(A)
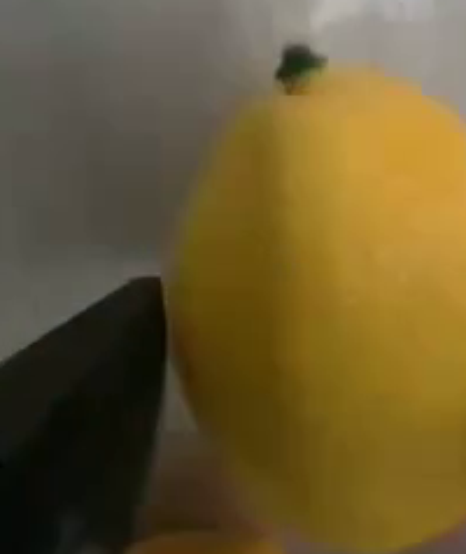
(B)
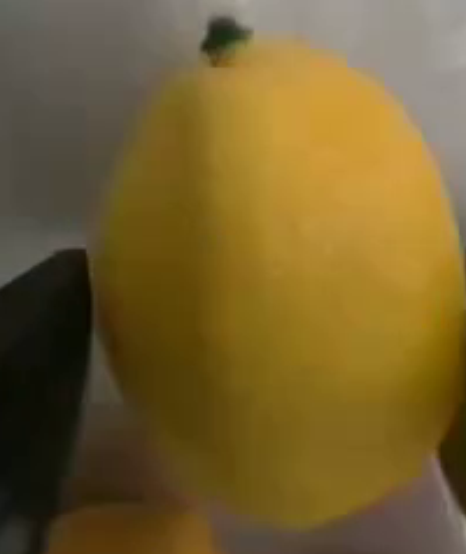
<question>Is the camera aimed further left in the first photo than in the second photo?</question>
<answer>yes</answer>
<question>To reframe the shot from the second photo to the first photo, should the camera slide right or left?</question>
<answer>left</answer>
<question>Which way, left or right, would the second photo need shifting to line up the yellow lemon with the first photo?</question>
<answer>right</answer>
